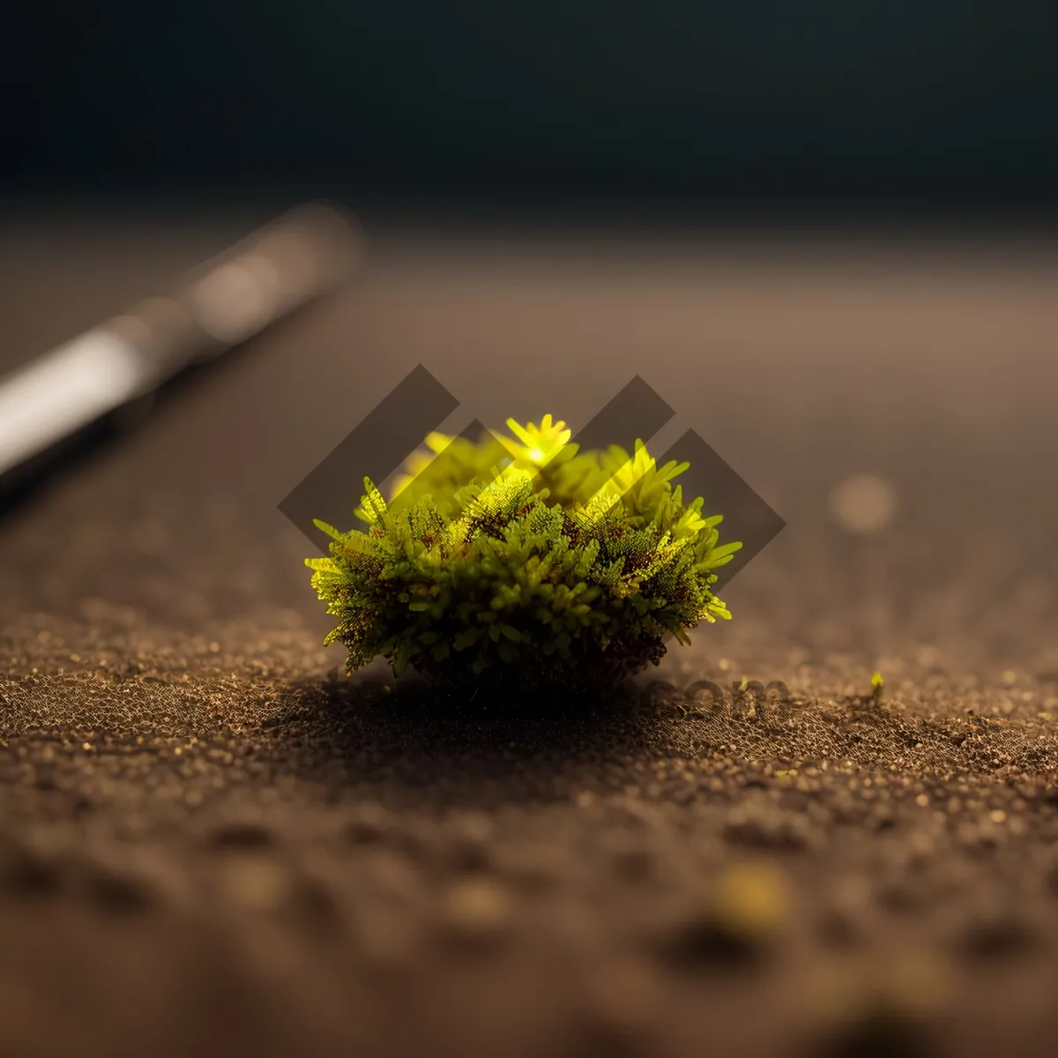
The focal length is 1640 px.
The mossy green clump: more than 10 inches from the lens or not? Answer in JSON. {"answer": false}
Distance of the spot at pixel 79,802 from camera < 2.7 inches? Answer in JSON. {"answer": false}
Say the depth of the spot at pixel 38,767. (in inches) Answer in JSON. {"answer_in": 5.7}
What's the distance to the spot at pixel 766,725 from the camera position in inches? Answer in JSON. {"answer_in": 6.1}
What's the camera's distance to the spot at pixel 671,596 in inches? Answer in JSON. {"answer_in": 5.9}
